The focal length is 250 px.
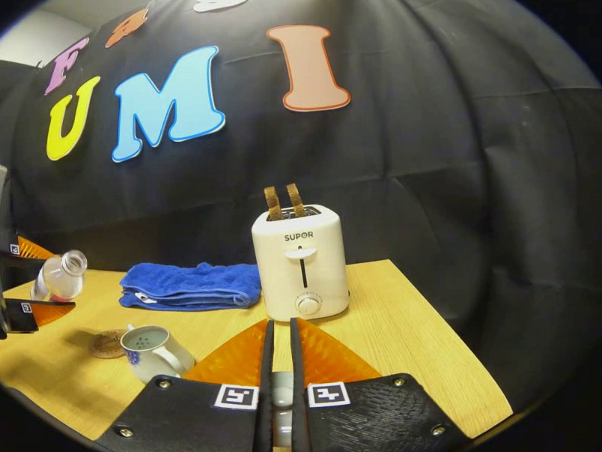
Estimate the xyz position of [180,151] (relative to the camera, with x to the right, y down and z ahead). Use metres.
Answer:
(-0.281, -0.197, 0.482)

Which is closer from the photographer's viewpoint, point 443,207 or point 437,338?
point 437,338

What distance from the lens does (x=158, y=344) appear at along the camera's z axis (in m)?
0.188

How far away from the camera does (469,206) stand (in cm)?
44.8

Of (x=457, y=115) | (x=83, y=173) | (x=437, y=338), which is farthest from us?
(x=83, y=173)

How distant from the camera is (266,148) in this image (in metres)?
0.492

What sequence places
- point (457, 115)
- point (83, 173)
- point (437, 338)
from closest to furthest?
point (437, 338)
point (457, 115)
point (83, 173)

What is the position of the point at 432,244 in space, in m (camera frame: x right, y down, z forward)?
(0.305, 0.051, 0.491)

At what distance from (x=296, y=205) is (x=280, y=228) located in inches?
3.62

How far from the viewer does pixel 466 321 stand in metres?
0.471

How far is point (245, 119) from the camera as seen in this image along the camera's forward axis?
471 mm

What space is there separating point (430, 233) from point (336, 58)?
526mm

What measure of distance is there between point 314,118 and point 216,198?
30.2cm

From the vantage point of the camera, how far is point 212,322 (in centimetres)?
33.3

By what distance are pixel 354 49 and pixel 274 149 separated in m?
0.380

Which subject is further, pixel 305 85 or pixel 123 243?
pixel 123 243

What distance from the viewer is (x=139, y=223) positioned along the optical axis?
0.522m

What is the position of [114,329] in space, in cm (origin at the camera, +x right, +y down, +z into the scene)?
(-30.2, 20.2, 26.8)

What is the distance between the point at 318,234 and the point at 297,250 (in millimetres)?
34

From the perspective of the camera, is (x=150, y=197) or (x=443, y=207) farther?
(x=150, y=197)

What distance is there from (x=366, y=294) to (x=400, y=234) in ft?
0.675

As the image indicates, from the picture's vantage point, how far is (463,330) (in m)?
0.471

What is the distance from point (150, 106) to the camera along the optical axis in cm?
45.4
